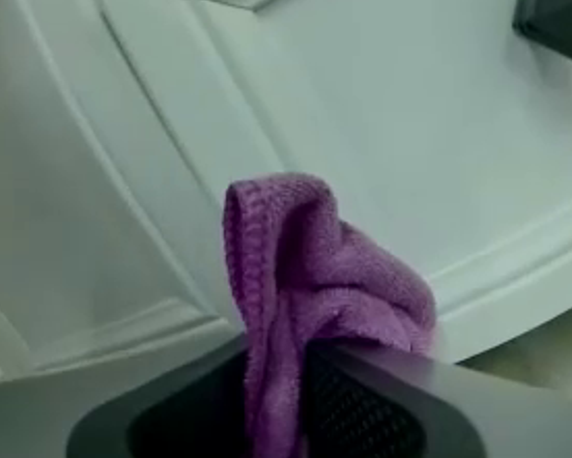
Can you tell how far the cloth @ x=309, y=272 is from the camera? Give it in centimetres. Digits only. 10.1
Tell me the distance between the sink cabinet @ x=438, y=158 and the cloth @ x=309, y=272. Give it in centimetres. Digits only. 6.0
Is the gap between the camera and the spot at pixel x=421, y=98 smaller than 18 cm? Yep
Estimate the distance between the camera and the spot at pixel x=349, y=324. Give it in centimetres. Digits only. 9.9
Looking at this photo, what's the depth of the spot at pixel x=179, y=340? Give it in centimetres. Digits only. 15.3
Estimate how far from the lens the sink cabinet @ x=438, y=158 is. Give it in centimetres. Digits only. 10.1
